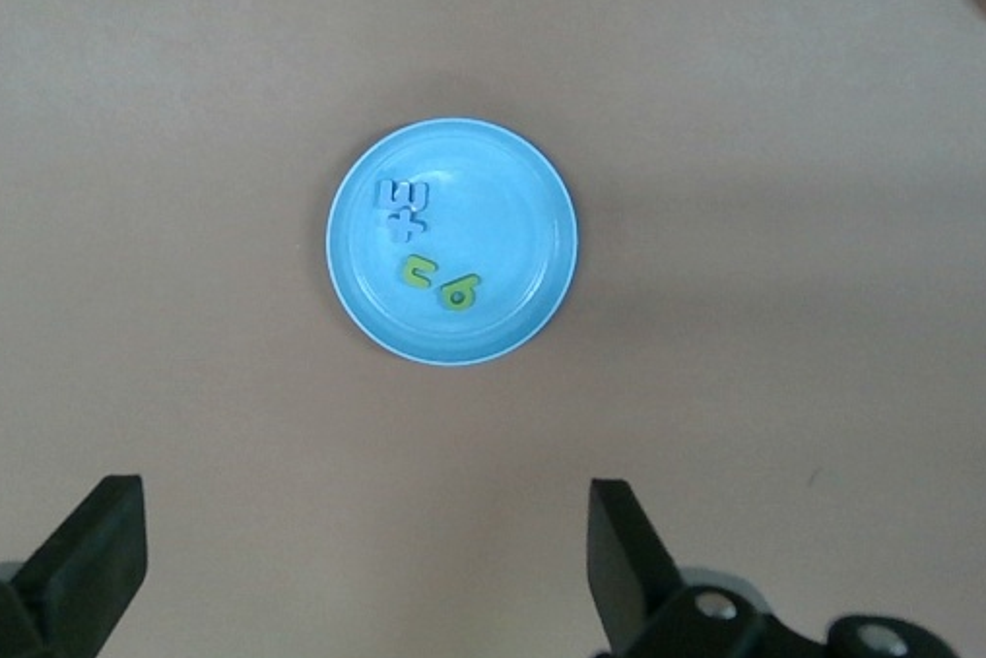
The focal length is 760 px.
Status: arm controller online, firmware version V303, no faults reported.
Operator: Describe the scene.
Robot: A round blue plate sits on a plain beige-brown surface, holding four small letter- or symbol-shaped pieces, two blue and two green. Two dark gripper fingers reach in from the bottom corners of the view.
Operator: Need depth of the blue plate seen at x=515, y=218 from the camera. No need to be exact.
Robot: 62 centimeters
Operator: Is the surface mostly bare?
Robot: Yes, most of the surface is bare.
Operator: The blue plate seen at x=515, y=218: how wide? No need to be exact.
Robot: 20 centimeters
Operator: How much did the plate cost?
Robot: Can't tell from the photo.
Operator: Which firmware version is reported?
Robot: V303
